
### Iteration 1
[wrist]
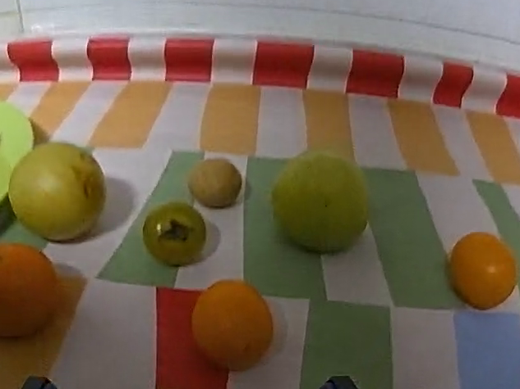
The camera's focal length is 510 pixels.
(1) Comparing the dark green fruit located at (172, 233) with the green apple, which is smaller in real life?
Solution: dark green fruit

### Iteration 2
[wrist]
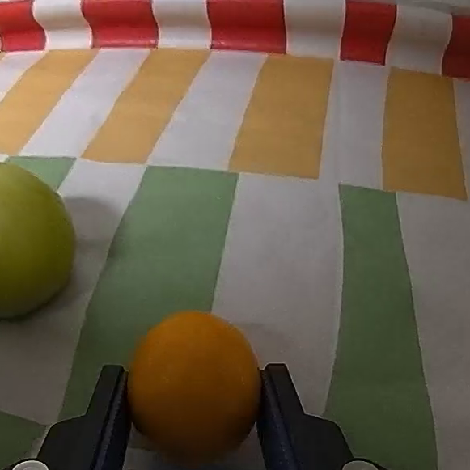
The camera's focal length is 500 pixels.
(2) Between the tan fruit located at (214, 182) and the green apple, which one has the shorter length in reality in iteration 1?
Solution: tan fruit
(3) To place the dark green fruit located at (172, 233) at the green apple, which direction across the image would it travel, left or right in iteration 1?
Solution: right
